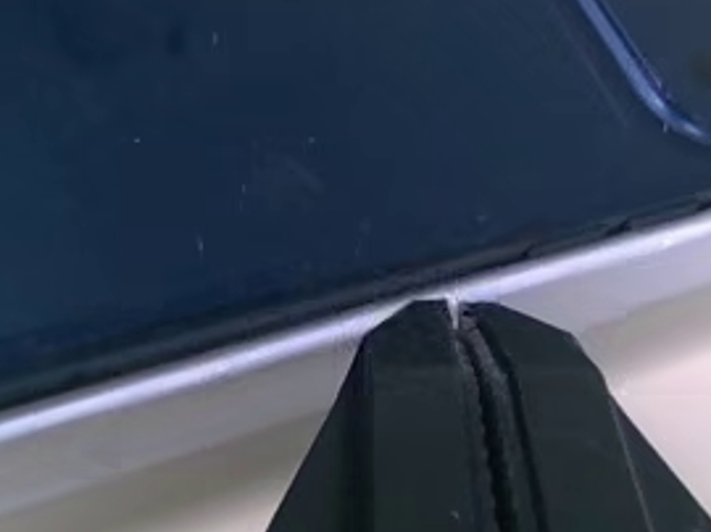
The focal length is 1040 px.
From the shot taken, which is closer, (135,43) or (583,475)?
(583,475)

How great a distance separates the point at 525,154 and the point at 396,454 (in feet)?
0.203

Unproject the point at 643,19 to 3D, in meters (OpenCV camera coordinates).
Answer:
(0.040, -0.034, 0.142)

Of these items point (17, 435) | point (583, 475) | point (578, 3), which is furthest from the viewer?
point (578, 3)

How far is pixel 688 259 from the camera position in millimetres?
135

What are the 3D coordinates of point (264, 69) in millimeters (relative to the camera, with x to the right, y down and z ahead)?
(-10, -22, 118)

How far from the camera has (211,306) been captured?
4.01 inches

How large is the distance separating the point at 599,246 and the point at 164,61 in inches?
2.15

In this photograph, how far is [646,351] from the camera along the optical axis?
14.0 cm

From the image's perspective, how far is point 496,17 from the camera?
0.135 meters

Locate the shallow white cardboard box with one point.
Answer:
(322,391)

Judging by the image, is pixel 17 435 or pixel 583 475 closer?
pixel 583 475

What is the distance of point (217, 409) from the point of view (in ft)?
0.350

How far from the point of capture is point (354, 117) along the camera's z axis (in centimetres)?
11.8

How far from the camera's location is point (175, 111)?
4.38 inches

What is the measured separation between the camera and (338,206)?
110 mm

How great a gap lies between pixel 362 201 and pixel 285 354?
19mm
